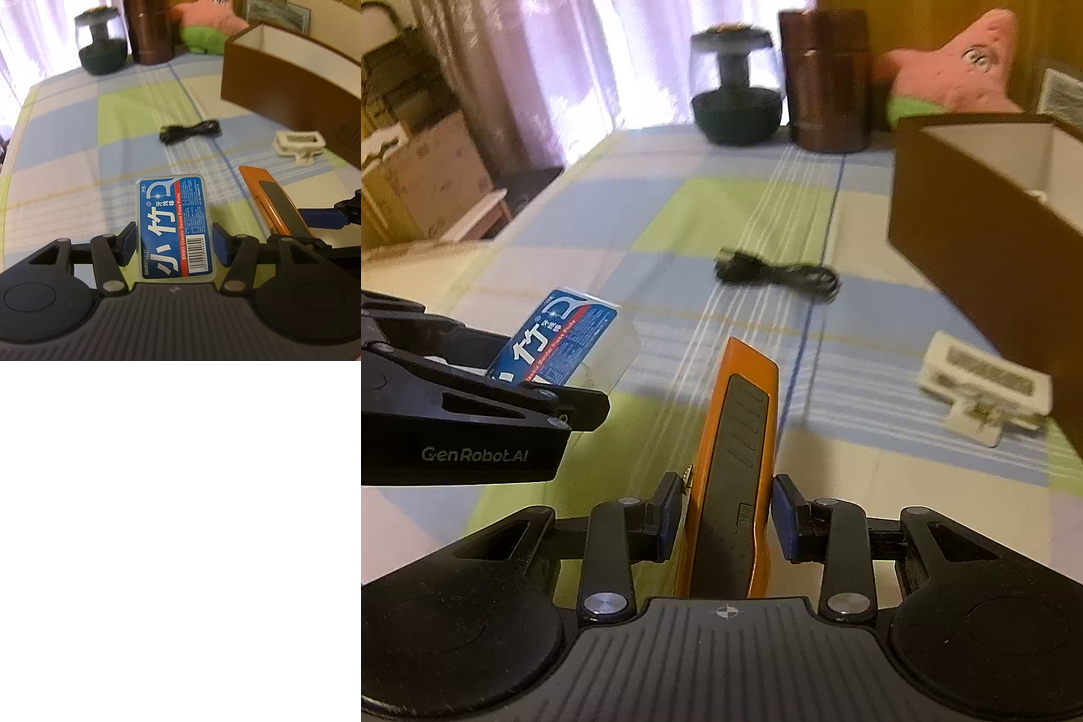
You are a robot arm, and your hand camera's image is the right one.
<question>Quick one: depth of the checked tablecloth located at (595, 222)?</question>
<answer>418 mm</answer>
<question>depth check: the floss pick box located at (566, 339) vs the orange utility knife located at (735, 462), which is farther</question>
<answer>The floss pick box</answer>
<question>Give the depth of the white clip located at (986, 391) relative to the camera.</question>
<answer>201 mm</answer>
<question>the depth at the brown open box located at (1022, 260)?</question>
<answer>193 mm</answer>
